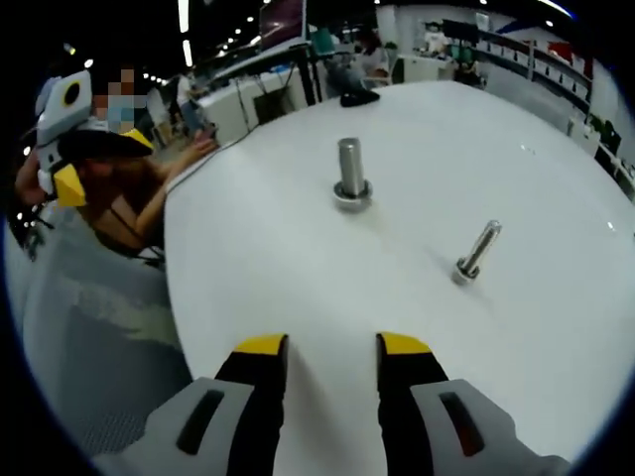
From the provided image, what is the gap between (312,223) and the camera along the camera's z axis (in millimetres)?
197

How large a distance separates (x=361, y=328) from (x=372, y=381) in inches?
1.45

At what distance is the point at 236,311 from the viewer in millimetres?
153

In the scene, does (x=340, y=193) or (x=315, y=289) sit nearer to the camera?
(x=315, y=289)

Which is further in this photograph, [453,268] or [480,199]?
[480,199]

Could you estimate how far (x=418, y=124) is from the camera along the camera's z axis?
1.009 ft

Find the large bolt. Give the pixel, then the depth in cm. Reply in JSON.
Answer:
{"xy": [347, 172], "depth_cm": 16.8}

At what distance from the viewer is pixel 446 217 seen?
17.3 cm

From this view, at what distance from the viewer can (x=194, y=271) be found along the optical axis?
188 mm

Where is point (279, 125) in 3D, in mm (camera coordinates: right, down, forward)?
(-99, -253, 398)

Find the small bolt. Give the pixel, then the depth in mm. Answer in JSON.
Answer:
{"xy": [476, 249], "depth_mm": 107}

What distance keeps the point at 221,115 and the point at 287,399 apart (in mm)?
2114

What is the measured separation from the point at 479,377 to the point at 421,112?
45.7cm

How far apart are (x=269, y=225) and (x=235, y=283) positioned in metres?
0.067

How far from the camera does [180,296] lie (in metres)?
0.172

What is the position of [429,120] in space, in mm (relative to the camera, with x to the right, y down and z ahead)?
(199, -233, 317)

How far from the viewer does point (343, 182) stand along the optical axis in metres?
0.182

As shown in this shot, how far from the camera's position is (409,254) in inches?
6.21

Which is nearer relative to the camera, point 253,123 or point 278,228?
point 278,228
